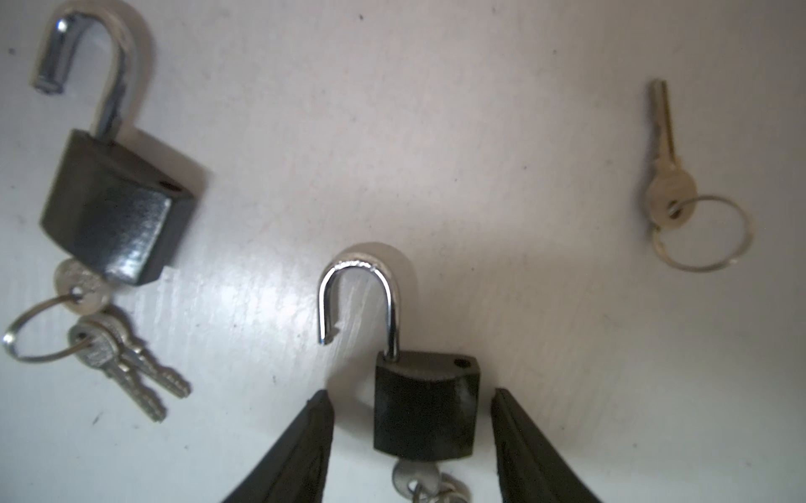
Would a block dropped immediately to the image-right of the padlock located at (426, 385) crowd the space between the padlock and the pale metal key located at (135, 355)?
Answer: no
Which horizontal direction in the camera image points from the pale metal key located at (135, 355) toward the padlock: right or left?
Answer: right
